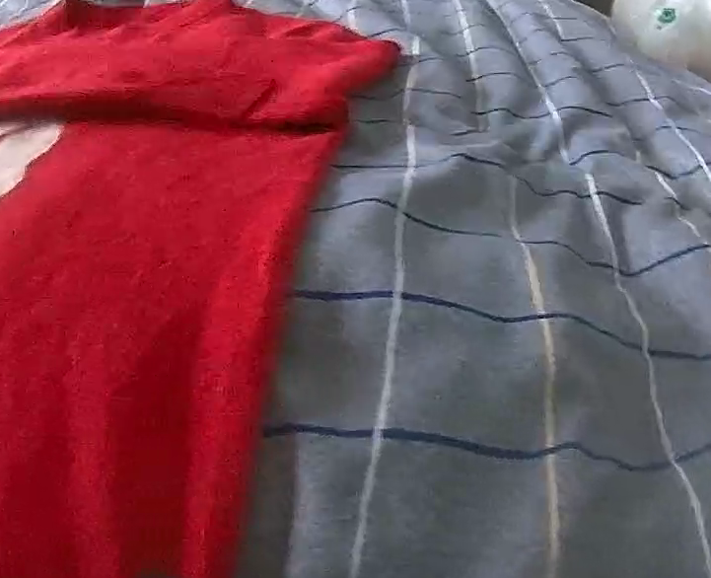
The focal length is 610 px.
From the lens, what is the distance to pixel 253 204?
0.213m

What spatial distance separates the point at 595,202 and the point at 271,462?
0.654 ft

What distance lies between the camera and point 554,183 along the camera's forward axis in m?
0.277

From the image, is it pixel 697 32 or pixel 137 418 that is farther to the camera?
pixel 697 32

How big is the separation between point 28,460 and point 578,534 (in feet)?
0.462

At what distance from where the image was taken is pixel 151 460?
141mm

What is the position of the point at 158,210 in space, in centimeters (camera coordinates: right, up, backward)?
(-7.0, 3.0, -20.8)

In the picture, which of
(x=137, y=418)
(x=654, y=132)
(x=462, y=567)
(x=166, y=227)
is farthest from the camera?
(x=654, y=132)

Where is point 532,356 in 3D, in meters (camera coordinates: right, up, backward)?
(0.053, -0.020, -0.176)

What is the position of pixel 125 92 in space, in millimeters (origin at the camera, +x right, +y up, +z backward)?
(-116, 101, -278)

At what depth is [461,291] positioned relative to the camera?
0.639 feet

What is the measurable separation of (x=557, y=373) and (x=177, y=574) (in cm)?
12.0

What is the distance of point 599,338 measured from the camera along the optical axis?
0.619 ft

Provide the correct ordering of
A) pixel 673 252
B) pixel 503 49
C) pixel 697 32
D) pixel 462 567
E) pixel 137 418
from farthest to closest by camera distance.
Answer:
pixel 697 32 → pixel 503 49 → pixel 673 252 → pixel 137 418 → pixel 462 567

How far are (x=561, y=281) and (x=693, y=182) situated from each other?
163mm

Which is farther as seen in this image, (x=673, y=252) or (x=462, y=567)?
(x=673, y=252)

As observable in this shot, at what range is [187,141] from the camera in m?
0.255

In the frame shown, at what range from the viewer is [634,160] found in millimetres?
310

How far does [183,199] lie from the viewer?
0.214 meters

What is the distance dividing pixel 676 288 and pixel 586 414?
9.4 cm

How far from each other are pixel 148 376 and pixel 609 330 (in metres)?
0.149

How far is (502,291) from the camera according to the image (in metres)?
0.199

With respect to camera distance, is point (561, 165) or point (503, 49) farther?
point (503, 49)
